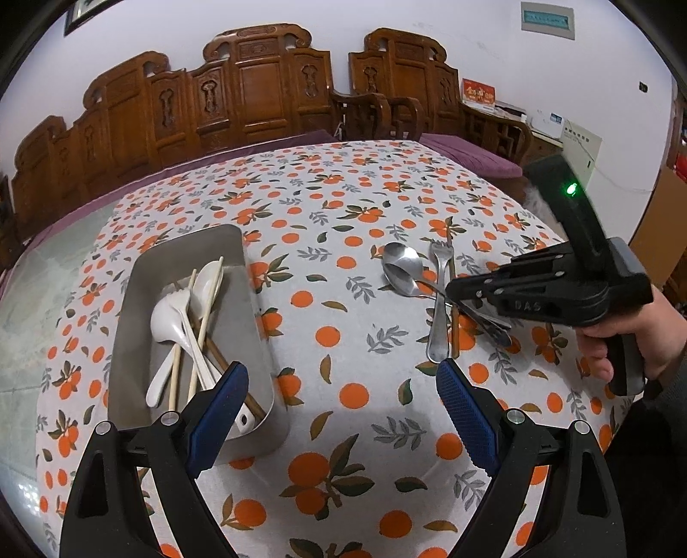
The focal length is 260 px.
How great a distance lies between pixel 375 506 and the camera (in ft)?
0.416

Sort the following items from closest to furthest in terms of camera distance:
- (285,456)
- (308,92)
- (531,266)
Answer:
(285,456), (531,266), (308,92)

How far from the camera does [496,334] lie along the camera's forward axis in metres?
0.219

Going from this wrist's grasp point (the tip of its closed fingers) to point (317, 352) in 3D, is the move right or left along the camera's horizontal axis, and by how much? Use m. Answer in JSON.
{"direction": "left", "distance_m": 0.020}

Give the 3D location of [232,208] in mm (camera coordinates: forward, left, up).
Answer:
(375, 173, 131)

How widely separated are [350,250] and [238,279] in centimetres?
12.9

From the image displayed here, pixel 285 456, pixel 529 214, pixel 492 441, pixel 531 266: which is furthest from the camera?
pixel 529 214

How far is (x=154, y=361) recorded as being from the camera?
190 mm

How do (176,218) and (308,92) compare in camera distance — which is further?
(308,92)

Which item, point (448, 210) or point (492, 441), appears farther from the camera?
point (448, 210)

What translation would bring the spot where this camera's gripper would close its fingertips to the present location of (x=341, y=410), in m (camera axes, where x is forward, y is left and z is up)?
(0.046, 0.001, -0.050)

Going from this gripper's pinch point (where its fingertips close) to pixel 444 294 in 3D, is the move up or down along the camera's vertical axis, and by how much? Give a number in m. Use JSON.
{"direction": "up", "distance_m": 0.032}

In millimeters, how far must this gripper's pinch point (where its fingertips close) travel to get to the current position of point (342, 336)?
90

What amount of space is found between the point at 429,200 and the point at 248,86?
3.644 ft

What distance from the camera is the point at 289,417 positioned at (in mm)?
170

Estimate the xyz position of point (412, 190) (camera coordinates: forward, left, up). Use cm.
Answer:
(42.2, -12.0, 17.6)

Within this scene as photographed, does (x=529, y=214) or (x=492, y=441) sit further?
(x=529, y=214)

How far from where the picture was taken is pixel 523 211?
0.408 m

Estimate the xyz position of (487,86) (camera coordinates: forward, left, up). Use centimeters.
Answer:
(112.9, -94.5, 134.3)

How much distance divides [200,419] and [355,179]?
0.454 m

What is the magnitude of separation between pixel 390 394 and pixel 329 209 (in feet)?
0.894

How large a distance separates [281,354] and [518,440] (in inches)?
7.15

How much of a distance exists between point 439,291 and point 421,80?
1.490 metres

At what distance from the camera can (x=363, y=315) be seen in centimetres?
23.6

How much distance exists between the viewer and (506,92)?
1189 millimetres

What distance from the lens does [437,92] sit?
113.9cm

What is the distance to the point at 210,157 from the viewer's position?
37.01 inches
